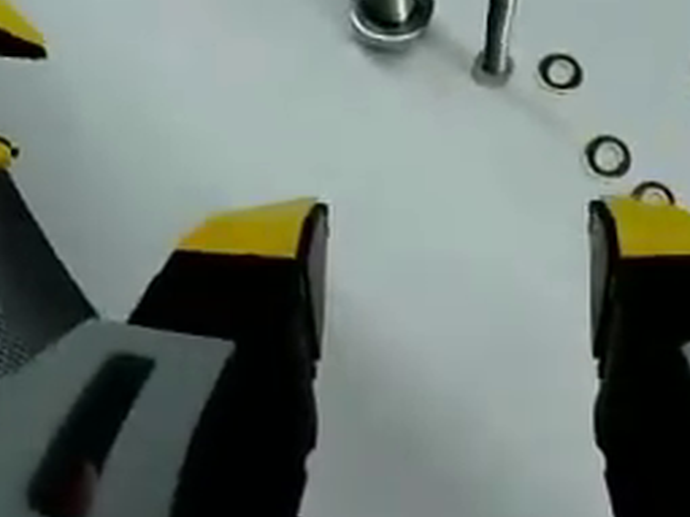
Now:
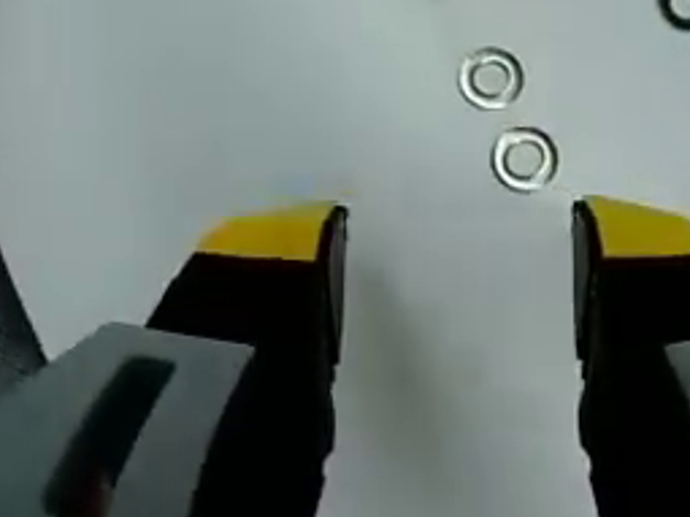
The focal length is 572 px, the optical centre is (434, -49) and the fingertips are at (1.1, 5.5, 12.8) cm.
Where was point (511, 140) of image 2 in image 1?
[640, 197]
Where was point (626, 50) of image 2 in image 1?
[685, 107]
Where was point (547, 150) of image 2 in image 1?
[666, 196]
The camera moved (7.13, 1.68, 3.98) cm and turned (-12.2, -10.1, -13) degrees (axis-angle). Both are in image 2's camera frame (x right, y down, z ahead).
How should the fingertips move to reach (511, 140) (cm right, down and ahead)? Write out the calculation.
In image 1: (640, 197)
Lens distortion: too large to triangulate
Estimated depth ≈ 15.9 cm
Right of the camera ≈ 2.3 cm
Down from the camera ≈ 5.5 cm
From the fingertips = (right, down, depth) - fingertips = (2.3, 5.5, 15.9) - (1.1, 5.5, 12.8) = (1.2, 0.0, 3.1) cm
Is that point where the fingertips would close? no
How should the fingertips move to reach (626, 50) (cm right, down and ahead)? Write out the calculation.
In image 1: (685, 107)
Lens distortion: too large to triangulate
Estimated depth ≈ 17.1 cm
Right of the camera ≈ 6.1 cm
Down from the camera ≈ 3.1 cm
From the fingertips = (right, down, depth) - fingertips = (6.1, 3.1, 17.1) - (1.1, 5.5, 12.8) = (5.0, -2.4, 4.3) cm
Is that point where the fingertips would close? no
